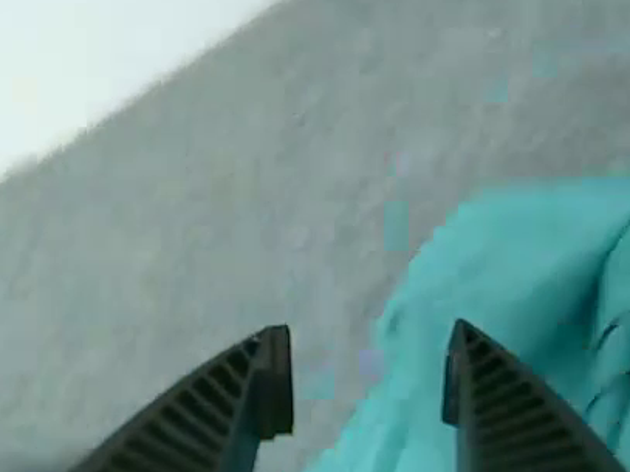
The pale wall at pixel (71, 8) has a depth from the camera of 384 mm.
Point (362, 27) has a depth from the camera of 359 mm.
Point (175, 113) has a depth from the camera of 381 mm.
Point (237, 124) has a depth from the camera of 364 mm.
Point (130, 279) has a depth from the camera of 355 mm.
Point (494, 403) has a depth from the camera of 107 mm.
